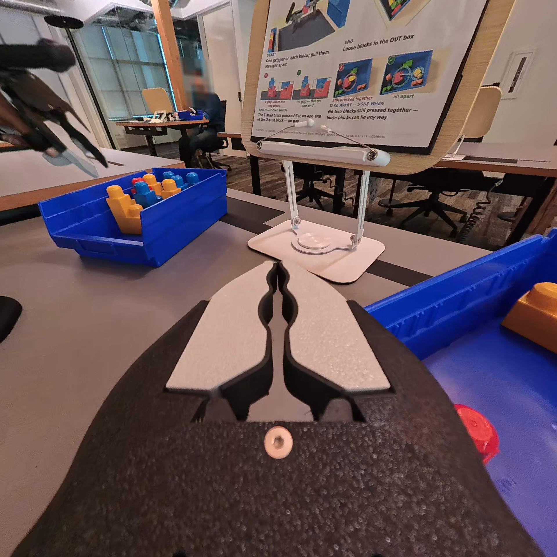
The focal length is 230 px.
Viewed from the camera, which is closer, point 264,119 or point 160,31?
point 264,119

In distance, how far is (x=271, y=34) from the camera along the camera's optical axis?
350 mm

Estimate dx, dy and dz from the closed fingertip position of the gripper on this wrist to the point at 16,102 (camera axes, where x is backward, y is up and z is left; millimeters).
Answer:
(-187, 240, 370)

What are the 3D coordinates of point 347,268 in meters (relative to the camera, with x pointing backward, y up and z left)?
(-0.378, 0.017, -0.111)

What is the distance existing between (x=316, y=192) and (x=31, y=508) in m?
2.641

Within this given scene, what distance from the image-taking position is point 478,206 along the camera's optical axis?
123.4cm

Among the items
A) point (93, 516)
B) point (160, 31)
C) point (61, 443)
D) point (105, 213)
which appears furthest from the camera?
point (160, 31)

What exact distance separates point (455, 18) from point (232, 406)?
37.4 cm

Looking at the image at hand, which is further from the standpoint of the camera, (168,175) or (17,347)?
(168,175)

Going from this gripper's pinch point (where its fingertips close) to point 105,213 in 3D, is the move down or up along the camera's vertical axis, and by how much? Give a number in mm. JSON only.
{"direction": "up", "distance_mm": 128}

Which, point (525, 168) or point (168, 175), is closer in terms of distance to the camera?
point (168, 175)

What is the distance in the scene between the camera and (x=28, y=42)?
4225mm

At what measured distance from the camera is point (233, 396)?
0.067 metres

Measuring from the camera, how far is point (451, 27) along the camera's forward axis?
227mm

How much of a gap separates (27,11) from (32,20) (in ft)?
0.367

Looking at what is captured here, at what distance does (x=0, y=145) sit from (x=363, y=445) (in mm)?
3170

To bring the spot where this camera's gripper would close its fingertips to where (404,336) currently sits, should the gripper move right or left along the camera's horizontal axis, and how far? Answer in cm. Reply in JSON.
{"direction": "right", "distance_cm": 10.8}

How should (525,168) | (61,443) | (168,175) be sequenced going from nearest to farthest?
(61,443) → (168,175) → (525,168)

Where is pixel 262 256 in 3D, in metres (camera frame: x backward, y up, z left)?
(-0.423, 0.039, 0.028)

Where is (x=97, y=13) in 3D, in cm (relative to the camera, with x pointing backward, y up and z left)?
(-422.6, 478.7, 327.6)

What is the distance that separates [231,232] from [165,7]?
497.1 cm

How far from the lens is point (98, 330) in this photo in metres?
0.291

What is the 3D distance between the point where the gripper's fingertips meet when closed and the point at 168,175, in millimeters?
548

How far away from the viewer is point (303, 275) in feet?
0.368

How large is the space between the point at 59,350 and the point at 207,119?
373.8 cm

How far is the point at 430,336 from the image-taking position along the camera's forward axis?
223 mm

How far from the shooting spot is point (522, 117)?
4553 mm
